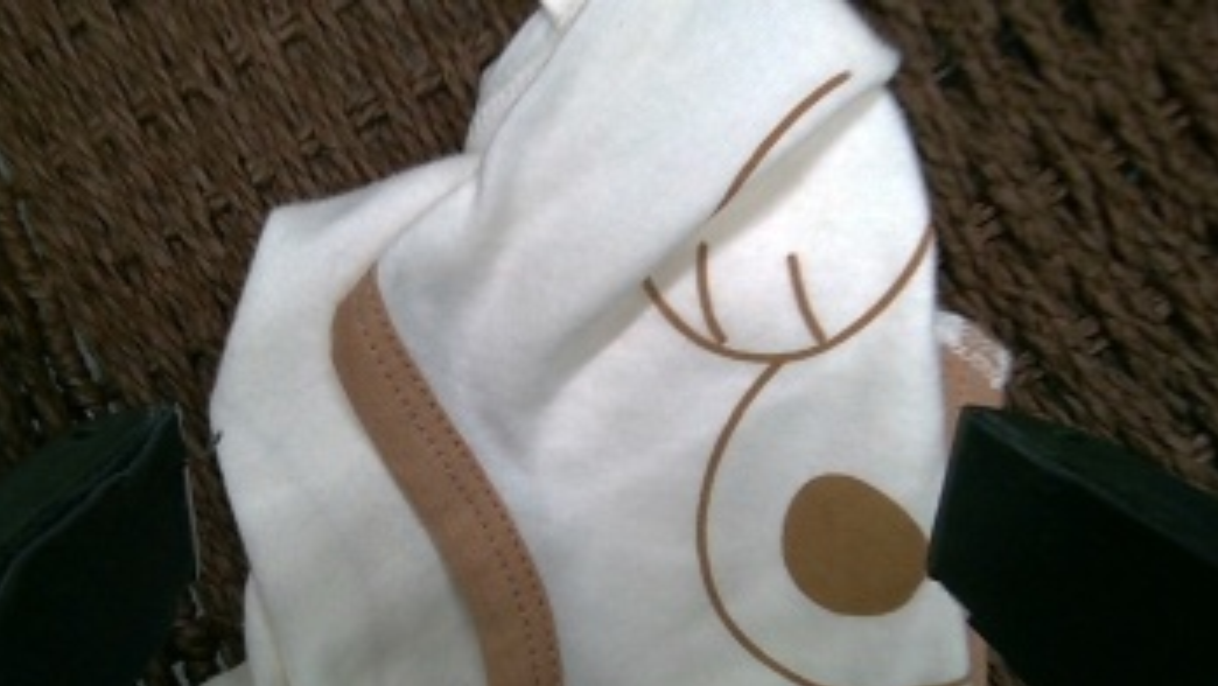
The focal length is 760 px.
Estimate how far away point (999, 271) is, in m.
0.132
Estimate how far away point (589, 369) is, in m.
0.116
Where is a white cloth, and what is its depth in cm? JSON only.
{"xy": [593, 474], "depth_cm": 11.9}
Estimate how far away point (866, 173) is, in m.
0.108
